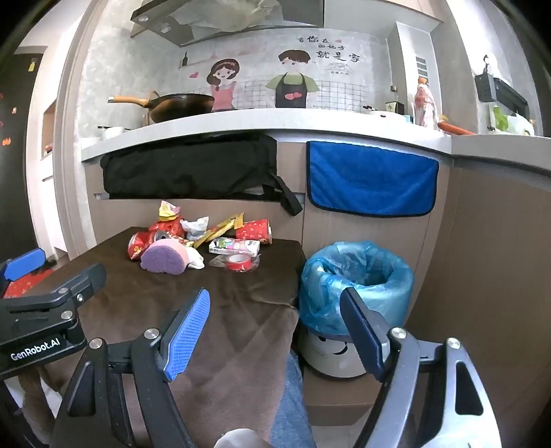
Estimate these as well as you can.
Q: Estimate the real-world distance between the blue-lined bin at (356,276) and the point at (243,328). Use cm. Digits only.
A: 33.2
Q: Give me the range from the camera to the point at (243,328). Use cm. Digits only.
A: 27.0
Q: At what distance from the camera does the blue-lined bin at (356,276) appear, in cm? Digits only.
A: 49.0
